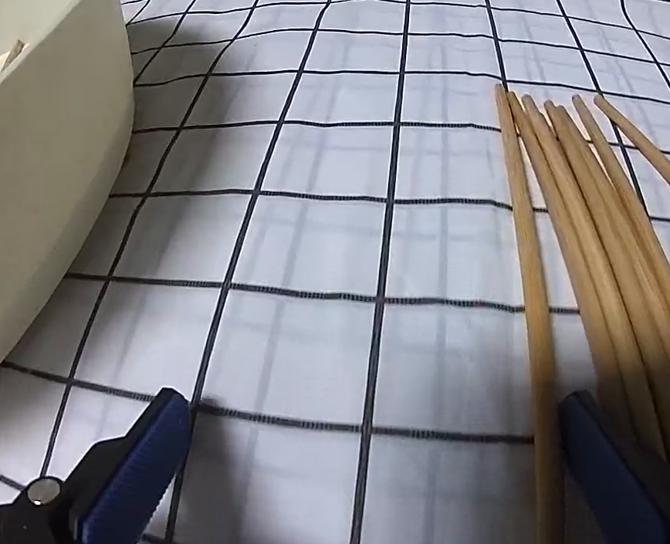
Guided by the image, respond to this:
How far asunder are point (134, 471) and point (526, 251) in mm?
123

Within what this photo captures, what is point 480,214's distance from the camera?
5.87 inches

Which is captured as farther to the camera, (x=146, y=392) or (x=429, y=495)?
(x=146, y=392)

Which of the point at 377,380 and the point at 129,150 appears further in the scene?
the point at 129,150

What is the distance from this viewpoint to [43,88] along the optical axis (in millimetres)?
106

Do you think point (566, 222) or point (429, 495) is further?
point (566, 222)

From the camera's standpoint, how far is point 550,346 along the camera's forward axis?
0.121 metres

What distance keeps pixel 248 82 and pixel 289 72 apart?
0.065ft

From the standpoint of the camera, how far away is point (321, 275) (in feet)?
0.468

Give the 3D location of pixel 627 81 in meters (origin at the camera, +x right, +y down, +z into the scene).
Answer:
(0.142, -0.094, 0.186)

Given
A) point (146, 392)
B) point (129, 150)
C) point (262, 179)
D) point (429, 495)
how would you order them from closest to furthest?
point (429, 495), point (146, 392), point (262, 179), point (129, 150)

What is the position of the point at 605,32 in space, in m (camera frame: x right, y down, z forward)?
(0.153, -0.138, 0.213)

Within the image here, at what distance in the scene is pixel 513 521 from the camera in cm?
9.8

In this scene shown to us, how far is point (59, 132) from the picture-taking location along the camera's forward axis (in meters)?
0.119

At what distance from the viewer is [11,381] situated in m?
0.133

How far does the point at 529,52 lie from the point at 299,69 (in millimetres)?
114

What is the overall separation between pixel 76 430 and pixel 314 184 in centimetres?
11.4

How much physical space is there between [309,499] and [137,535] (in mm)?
44

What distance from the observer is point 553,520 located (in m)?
0.096

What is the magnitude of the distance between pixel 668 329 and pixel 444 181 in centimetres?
9.0

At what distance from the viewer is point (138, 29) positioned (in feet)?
0.864

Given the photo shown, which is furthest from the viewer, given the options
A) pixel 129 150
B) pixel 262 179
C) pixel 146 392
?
pixel 129 150

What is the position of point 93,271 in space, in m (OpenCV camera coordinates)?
(-0.088, 0.000, 0.155)
